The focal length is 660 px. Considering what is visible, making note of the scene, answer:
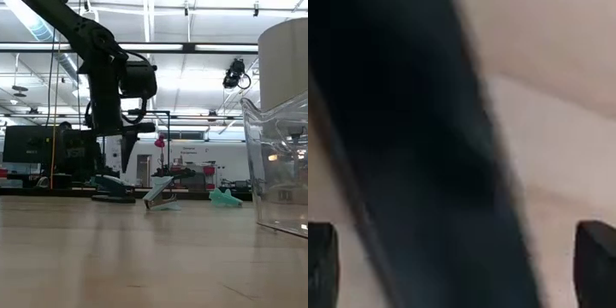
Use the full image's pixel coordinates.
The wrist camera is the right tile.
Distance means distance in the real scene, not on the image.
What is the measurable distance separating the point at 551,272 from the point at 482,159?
0.225 ft

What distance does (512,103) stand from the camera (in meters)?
0.168

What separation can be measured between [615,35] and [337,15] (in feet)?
0.289

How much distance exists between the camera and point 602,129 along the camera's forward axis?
0.582 feet

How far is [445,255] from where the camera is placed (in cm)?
12.6

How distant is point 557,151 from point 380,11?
0.257 feet

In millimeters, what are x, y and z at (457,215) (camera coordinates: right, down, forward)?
(-1, 11, 124)

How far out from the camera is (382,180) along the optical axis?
0.119 metres

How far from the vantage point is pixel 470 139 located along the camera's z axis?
0.121 metres

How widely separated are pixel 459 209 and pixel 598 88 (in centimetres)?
6.7

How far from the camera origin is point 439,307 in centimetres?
12.8

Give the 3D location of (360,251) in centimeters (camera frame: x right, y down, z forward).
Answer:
(-2.6, 2.4, 16.4)

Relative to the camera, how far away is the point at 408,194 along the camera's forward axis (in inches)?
4.76

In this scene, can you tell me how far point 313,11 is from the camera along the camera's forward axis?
0.108 m

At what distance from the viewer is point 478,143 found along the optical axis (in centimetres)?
12.2

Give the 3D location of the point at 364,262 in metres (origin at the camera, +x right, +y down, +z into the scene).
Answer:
(-0.025, 0.027, 0.165)
